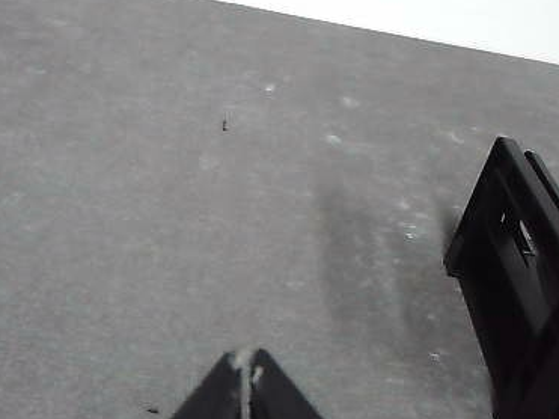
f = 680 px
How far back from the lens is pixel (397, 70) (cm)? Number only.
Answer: 62.0
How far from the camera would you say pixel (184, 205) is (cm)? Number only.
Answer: 37.4
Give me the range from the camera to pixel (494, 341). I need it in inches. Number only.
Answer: 12.3
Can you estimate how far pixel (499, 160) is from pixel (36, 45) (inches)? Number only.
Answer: 14.0
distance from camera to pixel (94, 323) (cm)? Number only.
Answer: 28.7
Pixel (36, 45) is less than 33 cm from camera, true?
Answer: Nope.
